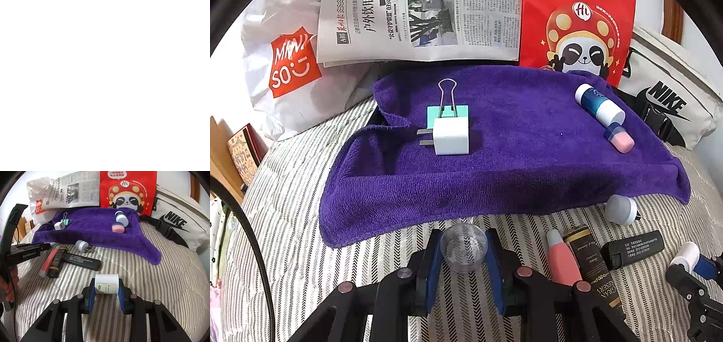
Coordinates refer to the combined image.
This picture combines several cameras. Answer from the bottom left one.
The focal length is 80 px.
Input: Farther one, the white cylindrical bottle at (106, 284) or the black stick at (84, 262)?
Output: The black stick, I'd say.
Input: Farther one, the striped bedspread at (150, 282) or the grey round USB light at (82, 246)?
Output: The grey round USB light, I'd say.
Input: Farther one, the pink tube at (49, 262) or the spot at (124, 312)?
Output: The pink tube at (49, 262), I'd say.
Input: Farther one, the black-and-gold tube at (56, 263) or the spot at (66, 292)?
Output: The black-and-gold tube at (56, 263), I'd say.
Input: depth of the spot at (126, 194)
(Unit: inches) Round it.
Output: Depth: 9 in.
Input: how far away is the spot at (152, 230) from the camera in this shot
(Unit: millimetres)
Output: Approximately 250 mm.
